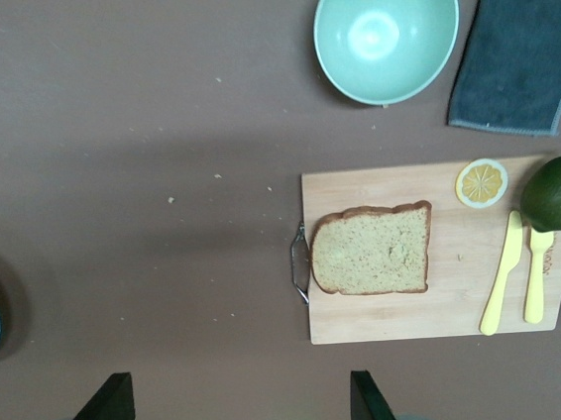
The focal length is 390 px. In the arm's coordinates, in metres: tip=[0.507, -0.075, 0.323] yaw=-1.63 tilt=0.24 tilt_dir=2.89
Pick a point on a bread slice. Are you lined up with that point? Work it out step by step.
Bread slice: pixel (368, 250)
Going straight down, the gripper lands at: (268, 195)
Error right in the image ≈ 0.121 m
Error up in the image ≈ -0.061 m
Image right, in the arm's axes = (cos(yaw), sin(yaw)) = (cos(-1.63), sin(-1.63)) = (-0.059, -0.998)
Image up, in the arm's axes = (-sin(yaw), cos(yaw)) = (0.998, -0.059)
Move = error right × image right + error up × image up = 0.121 × (-0.059, -0.998) + (-0.061) × (0.998, -0.059) = (-0.068, -0.117) m
Target = tip + move = (0.507, -0.075) + (-0.068, -0.117) = (0.439, -0.192) m
Distance to move = √((-0.068)² + (-0.117)²) = 0.135 m
Lined up (within 0.02 m)? 0.135 ≥ 0.02, so no
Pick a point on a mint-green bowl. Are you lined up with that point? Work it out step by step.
Mint-green bowl: pixel (383, 50)
Going straight down, the gripper lands at: (268, 195)
Error right in the image ≈ 0.122 m
Error up in the image ≈ 0.159 m
Image right, in the arm's axes = (cos(yaw), sin(yaw)) = (cos(-1.63), sin(-1.63)) = (-0.059, -0.998)
Image up, in the arm's axes = (-sin(yaw), cos(yaw)) = (0.998, -0.059)
Move = error right × image right + error up × image up = 0.122 × (-0.059, -0.998) + 0.159 × (0.998, -0.059) = (0.151, -0.131) m
Target = tip + move = (0.507, -0.075) + (0.151, -0.131) = (0.658, -0.206) m
Distance to move = √(0.151² + (-0.131)²) = 0.200 m
Lined up (within 0.02 m)? 0.200 ≥ 0.02, so no
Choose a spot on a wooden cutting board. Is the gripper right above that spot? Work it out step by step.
Wooden cutting board: pixel (467, 235)
Going straight down, the gripper lands at: (268, 195)
Error right in the image ≈ 0.244 m
Error up in the image ≈ -0.048 m
Image right, in the arm's axes = (cos(yaw), sin(yaw)) = (cos(-1.63), sin(-1.63)) = (-0.059, -0.998)
Image up, in the arm's axes = (-sin(yaw), cos(yaw)) = (0.998, -0.059)
Move = error right × image right + error up × image up = 0.244 × (-0.059, -0.998) + (-0.048) × (0.998, -0.059) = (-0.062, -0.241) m
Target = tip + move = (0.507, -0.075) + (-0.062, -0.241) = (0.445, -0.316) m
Distance to move = √((-0.062)² + (-0.241)²) = 0.249 m
Lined up (within 0.02 m)? 0.249 ≥ 0.02, so no
